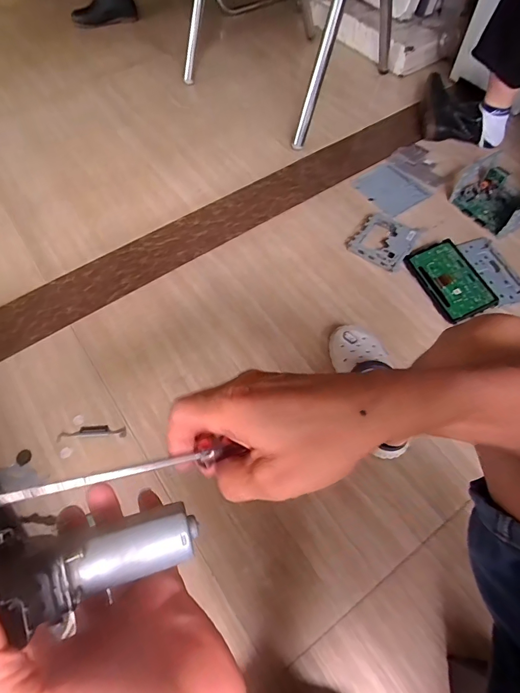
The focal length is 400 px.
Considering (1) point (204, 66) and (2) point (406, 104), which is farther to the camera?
(1) point (204, 66)

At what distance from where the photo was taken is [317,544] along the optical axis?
70.9 cm

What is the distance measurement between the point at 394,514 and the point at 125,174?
1.139 meters

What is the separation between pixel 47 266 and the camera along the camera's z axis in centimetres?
103.0

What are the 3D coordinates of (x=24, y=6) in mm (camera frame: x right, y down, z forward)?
(-1025, -1484, 1758)

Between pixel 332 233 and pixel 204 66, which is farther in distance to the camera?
pixel 204 66

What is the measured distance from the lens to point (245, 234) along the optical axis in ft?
3.491

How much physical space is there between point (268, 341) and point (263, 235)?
0.323m

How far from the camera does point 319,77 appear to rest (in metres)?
1.070

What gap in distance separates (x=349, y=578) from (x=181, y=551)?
1.852 ft

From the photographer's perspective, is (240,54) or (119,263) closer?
(119,263)

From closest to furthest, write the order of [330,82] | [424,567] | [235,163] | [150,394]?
[424,567] < [150,394] < [235,163] < [330,82]

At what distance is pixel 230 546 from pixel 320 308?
21.48 inches

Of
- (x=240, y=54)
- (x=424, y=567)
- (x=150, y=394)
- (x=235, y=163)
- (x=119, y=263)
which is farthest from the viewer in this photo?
(x=240, y=54)

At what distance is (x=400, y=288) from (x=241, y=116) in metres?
0.810

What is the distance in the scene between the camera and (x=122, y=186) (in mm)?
1179

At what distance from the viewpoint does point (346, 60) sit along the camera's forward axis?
135.4cm

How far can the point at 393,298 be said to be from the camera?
3.218 ft

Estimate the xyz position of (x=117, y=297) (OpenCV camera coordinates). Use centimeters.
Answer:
(-34.5, -12.0, 97.8)

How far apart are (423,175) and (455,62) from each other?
470 mm

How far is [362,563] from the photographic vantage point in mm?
692

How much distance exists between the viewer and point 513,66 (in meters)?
0.960

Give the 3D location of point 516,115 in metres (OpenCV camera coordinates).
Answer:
(0.723, -0.653, 1.137)
